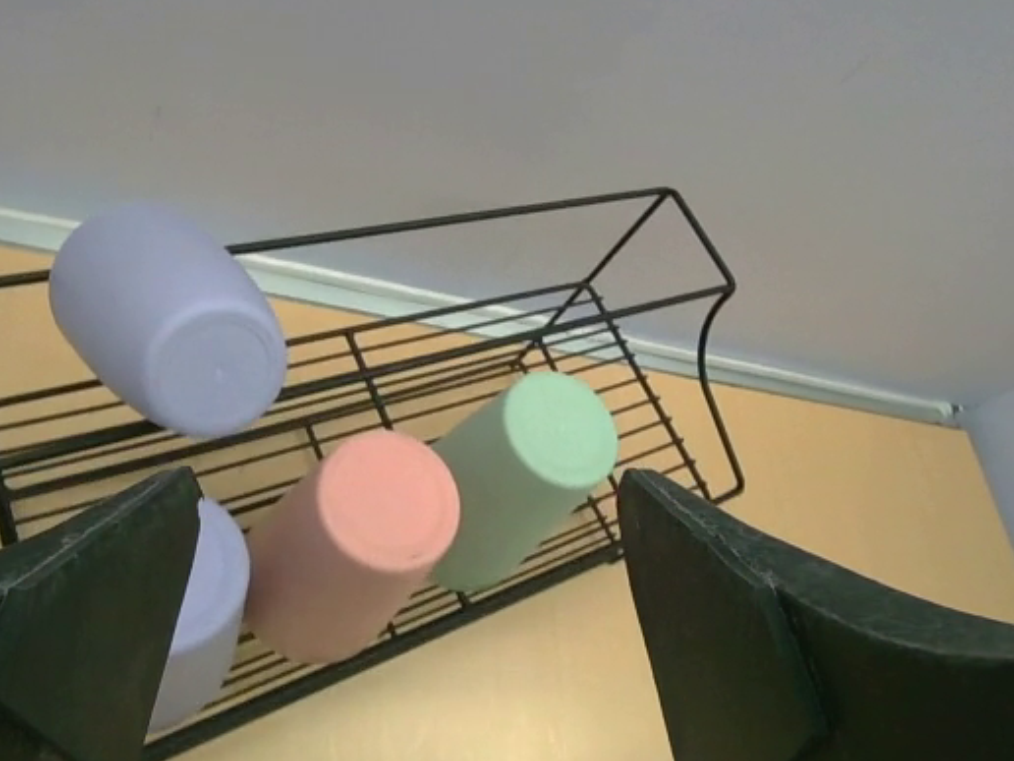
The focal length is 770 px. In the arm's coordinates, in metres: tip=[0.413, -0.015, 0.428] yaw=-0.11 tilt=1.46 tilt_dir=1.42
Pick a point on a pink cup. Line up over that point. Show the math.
Pink cup: pixel (356, 535)
Spot straight below the gripper: (195, 758)
Gap right in the image ~ 0.026 m
Gap up in the image ~ 0.046 m
Image right, in the arm's axes = (cos(yaw), sin(yaw)) = (cos(-0.11), sin(-0.11)) = (0.994, -0.110)
Image up, in the arm's axes = (-sin(yaw), cos(yaw)) = (0.110, 0.994)
Move = gap right * image right + gap up * image up = 0.026 * (0.994, -0.110) + 0.046 * (0.110, 0.994) = (0.031, 0.043) m
Goal = tip + move = (0.413, -0.015) + (0.031, 0.043) = (0.444, 0.028) m
Distance to move = sqrt(0.031**2 + 0.043**2) = 0.053 m
Lined up to begin with (within 0.02 m)? 0.053 >= 0.02, so no
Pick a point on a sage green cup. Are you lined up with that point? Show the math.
Sage green cup: pixel (535, 451)
Spot straight below the gripper: (195, 758)
Gap right in the image ~ 0.107 m
Gap up in the image ~ 0.098 m
Image right, in the arm's axes = (cos(yaw), sin(yaw)) = (cos(-0.11), sin(-0.11)) = (0.994, -0.110)
Image up, in the arm's axes = (-sin(yaw), cos(yaw)) = (0.110, 0.994)
Move = gap right * image right + gap up * image up = 0.107 * (0.994, -0.110) + 0.098 * (0.110, 0.994) = (0.117, 0.086) m
Goal = tip + move = (0.413, -0.015) + (0.117, 0.086) = (0.530, 0.071) m
Distance to move = sqrt(0.117**2 + 0.086**2) = 0.145 m
Lined up (within 0.02 m)? 0.145 >= 0.02, so no
